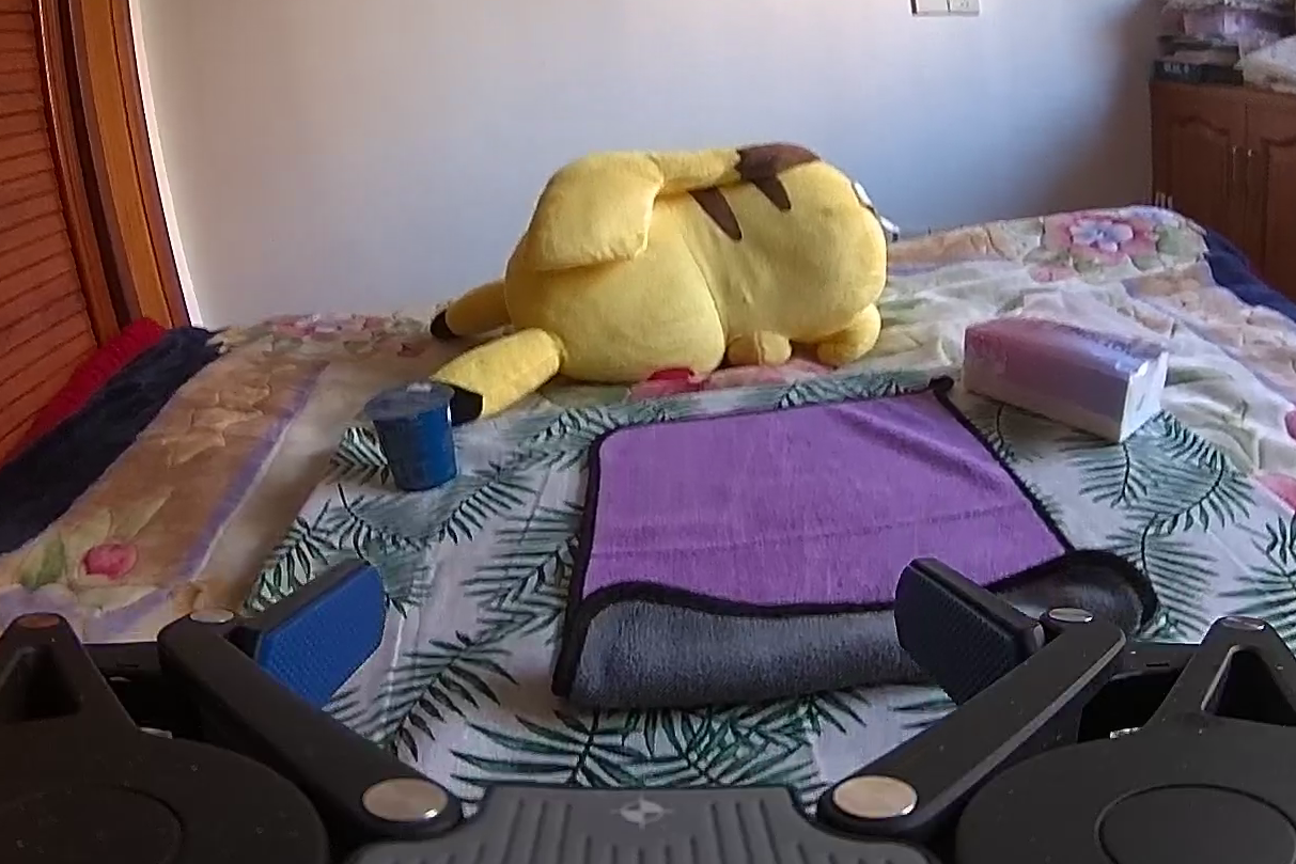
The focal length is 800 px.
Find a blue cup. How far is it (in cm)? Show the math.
Location: (415, 436)
Edge pixels: (402, 387), (445, 482)
Apparent size = √((445 - 402)² + (482 - 387)²) = 104 px
Real size ≈ 7.6 cm
Distance = focal length · real size / apparent size = 800 · 7.6 / 104 = 58.5 cm
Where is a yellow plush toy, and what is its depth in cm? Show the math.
Location: (692, 282)
Edge pixels: (647, 150), (676, 377)
Apparent size = √((676 - 647)² + (377 - 150)²) = 229 px
Real size ≈ 22.0 cm
Distance = focal length · real size / apparent size = 800 · 22.0 / 229 = 76.9 cm
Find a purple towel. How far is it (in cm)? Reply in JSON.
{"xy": [808, 497], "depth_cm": 48.6}
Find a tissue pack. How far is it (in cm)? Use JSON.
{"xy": [1065, 378], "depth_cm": 52.3}
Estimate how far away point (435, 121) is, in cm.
163.4
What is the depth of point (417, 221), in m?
1.718
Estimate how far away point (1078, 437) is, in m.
0.517
